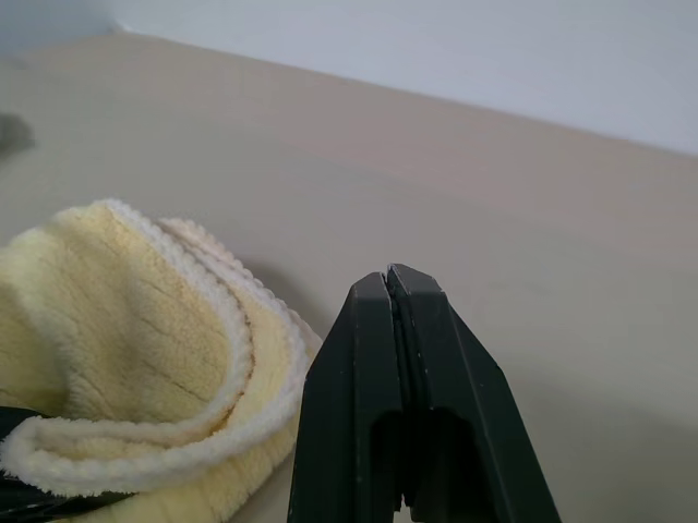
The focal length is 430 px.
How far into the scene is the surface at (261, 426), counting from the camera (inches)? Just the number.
4.5
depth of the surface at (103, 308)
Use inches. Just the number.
6.0
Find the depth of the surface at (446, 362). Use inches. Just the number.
2.5
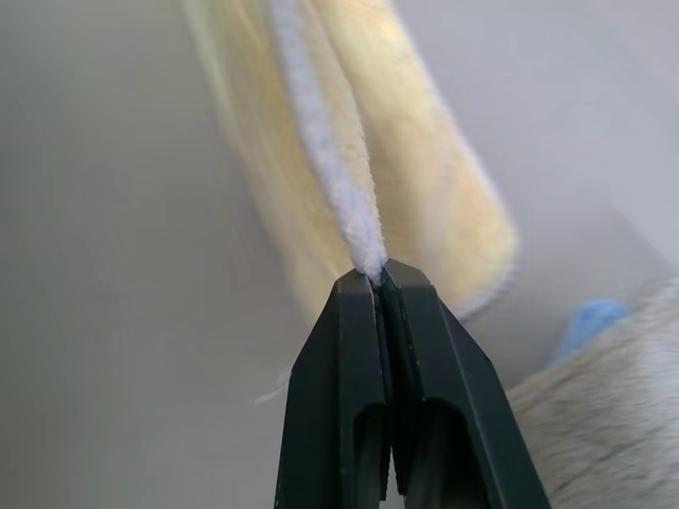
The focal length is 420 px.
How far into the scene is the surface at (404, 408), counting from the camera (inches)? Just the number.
2.5
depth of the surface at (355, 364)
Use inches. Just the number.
2.5
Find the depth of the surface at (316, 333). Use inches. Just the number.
2.8
